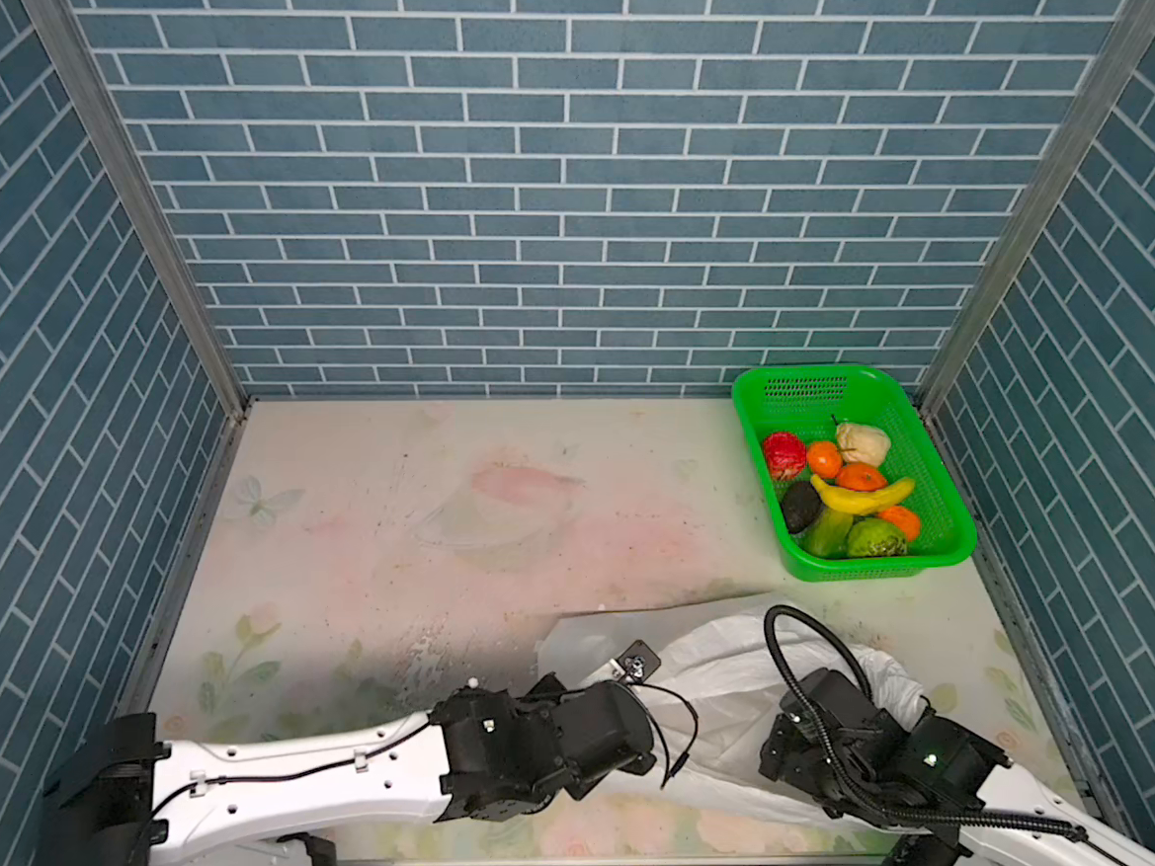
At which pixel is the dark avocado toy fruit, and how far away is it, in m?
(802, 502), 1.041 m
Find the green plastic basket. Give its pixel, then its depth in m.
(853, 476), 1.073 m
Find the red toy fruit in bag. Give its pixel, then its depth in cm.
(785, 453), 109.2 cm
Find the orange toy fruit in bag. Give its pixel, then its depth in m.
(859, 475), 1.075 m
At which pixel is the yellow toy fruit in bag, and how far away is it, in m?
(837, 502), 1.015 m
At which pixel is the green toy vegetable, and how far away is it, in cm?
(828, 535), 100.7 cm
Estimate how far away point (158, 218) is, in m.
1.001
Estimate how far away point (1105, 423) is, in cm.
88.1
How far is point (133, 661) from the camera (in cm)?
98.5
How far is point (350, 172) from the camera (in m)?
0.965
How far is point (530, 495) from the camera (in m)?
1.120
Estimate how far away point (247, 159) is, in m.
0.951
